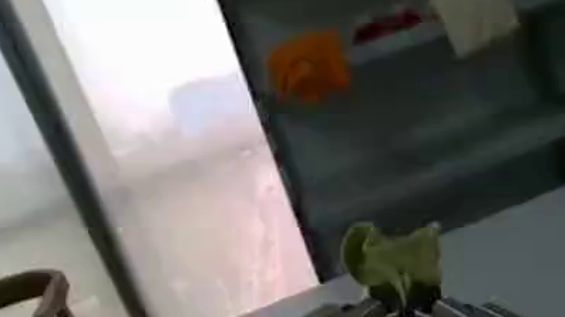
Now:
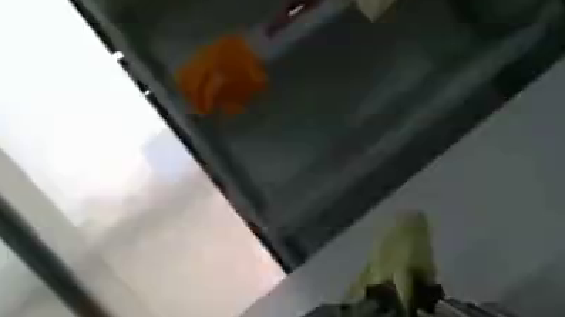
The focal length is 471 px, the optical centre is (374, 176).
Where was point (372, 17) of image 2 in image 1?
[460, 52]
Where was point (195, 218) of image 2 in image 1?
[228, 184]
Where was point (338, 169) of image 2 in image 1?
[382, 183]
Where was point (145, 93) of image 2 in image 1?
[242, 62]
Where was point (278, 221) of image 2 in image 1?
[315, 214]
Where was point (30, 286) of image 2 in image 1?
[56, 195]
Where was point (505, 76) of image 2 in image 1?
[558, 142]
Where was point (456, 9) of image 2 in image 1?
[531, 66]
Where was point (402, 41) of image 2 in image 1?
[472, 81]
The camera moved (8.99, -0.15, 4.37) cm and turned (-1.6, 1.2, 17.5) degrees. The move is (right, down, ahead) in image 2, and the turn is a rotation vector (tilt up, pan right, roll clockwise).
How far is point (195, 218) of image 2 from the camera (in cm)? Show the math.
Same point in image 1: (228, 184)
Lens distortion: small
Without the rotation = (228, 184) rotated by (1.6, -1.2, -17.5) degrees = (225, 216)
Shift in x = 225 - 195 = 30 px
Pixels from centre = 225 - 374 = -149 px
Depth = (focal length · move right - pixels from centre · move ahead) / shift = (471 · 8.99 - (-149) · 4.37) / 30 = (4234.29 - (-651.13)) / 30 = 4885.42 / 30 = 162.8 cm
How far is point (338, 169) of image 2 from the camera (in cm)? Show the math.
Same point in image 1: (382, 183)
Lens distortion: small
Without the rotation = (382, 183) rotated by (1.6, -1.2, -17.5) degrees = (372, 169)
Shift in x = 372 - 338 = 34 px
Pixels from centre = 372 - 374 = -2 px
Depth = (focal length · move right - pixels from centre · move ahead) / shift = (471 · 8.99 - (-2) · 4.37) / 34 = (4234.29 - (-8.74)) / 34 = 4243.03 / 34 = 124.8 cm
